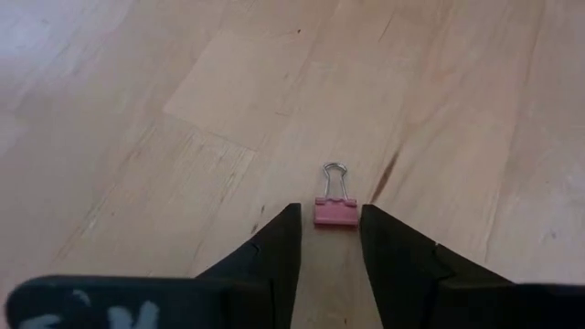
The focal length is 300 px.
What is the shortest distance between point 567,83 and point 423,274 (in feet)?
0.42

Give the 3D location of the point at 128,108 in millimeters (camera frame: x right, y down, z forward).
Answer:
(-71, -25, 124)

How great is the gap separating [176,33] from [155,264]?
0.10 m

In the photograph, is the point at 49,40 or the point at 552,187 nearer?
the point at 552,187

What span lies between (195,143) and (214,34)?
0.184ft

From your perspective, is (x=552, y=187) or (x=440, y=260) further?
(x=552, y=187)

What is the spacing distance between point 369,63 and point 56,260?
0.14 meters

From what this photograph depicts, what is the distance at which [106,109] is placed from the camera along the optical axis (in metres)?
0.12

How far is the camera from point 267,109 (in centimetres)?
12.4

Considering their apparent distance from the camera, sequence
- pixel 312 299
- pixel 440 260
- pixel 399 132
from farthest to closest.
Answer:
pixel 399 132
pixel 312 299
pixel 440 260

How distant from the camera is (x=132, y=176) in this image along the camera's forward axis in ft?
0.37

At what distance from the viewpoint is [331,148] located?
0.386ft

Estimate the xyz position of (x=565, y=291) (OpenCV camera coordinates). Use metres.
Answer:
(0.031, 0.014, 0.034)

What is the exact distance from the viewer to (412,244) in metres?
0.07

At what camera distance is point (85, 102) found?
0.12m

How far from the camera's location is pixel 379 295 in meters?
0.08

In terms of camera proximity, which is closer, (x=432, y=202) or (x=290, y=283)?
(x=290, y=283)

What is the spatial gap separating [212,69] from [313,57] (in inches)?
1.78

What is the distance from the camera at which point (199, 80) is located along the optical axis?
0.13 meters

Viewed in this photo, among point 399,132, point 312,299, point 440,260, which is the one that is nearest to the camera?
point 440,260

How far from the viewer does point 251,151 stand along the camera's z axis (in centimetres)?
11.8

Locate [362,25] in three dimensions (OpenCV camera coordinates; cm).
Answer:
(3.2, -6.7, 13.9)
